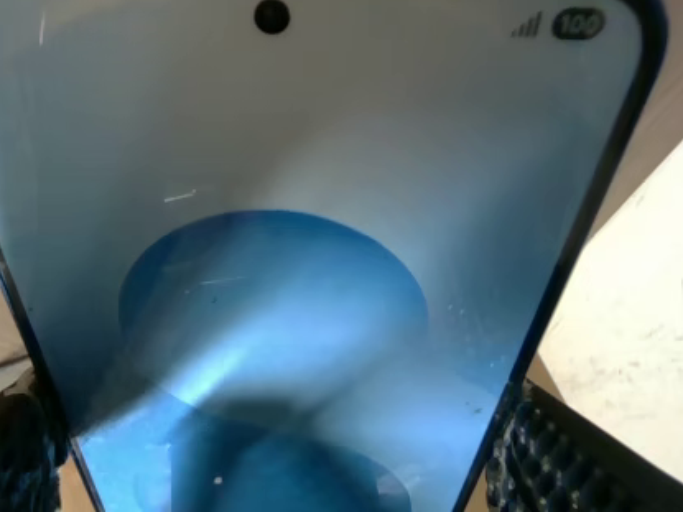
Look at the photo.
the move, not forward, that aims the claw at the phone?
Right 0.2 cm, up 5.2 cm
